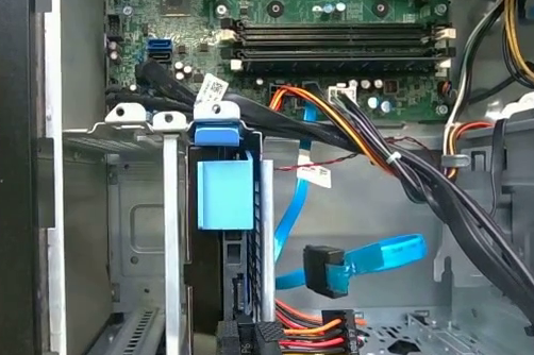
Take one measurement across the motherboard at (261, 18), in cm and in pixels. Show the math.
Real span ≈ 24.0 cm
Edge pixels: (107, 17), (448, 20)
Span in the image = sqrt((448 - 107)^2 + (20 - 17)^2) = 341 px
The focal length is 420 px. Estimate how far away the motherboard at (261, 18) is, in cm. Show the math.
Depth = focal length * real span / span in the image = 420 * 24.0 / 341 = 29.6 cm
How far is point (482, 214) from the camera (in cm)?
22.1
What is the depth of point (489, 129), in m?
0.249
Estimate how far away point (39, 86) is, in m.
0.146
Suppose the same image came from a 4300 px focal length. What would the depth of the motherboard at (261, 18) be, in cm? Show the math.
Depth = focal length * real span / span in the image = 4300 * 24.0 / 341 = 302.6 cm
